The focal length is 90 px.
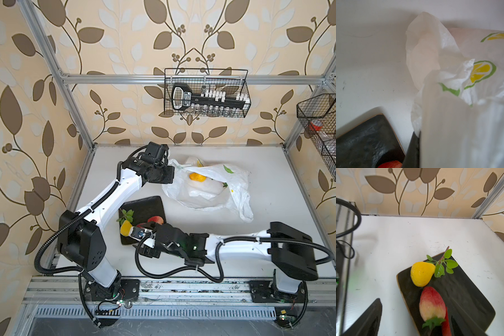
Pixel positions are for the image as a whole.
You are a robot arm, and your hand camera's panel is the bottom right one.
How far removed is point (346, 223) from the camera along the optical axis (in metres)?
0.303

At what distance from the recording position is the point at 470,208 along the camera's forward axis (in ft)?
2.012

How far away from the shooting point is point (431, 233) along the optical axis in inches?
15.88

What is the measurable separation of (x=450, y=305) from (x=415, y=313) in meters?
0.154

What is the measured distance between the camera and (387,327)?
19.4cm

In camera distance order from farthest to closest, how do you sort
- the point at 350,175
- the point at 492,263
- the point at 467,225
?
the point at 467,225 > the point at 492,263 > the point at 350,175

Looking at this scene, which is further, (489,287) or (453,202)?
(453,202)

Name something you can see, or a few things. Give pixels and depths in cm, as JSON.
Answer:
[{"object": "pear", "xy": [422, 274], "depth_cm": 22.0}, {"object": "tray", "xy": [466, 291], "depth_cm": 28.1}, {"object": "strawberry", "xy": [432, 303], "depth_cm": 19.3}]

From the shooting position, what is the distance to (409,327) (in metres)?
0.206

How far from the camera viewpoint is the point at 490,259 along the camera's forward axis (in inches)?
16.47

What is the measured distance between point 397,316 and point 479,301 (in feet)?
0.724

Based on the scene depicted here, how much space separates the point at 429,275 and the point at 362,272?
0.568 feet

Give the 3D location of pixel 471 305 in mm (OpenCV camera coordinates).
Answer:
(133, 133, 261)

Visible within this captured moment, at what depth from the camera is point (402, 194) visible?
0.410 meters

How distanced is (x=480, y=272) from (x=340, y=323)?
0.417 meters

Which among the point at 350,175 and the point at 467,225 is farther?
the point at 467,225

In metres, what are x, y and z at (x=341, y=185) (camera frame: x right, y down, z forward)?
(-0.280, -0.223, 0.313)

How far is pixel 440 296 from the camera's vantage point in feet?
0.704
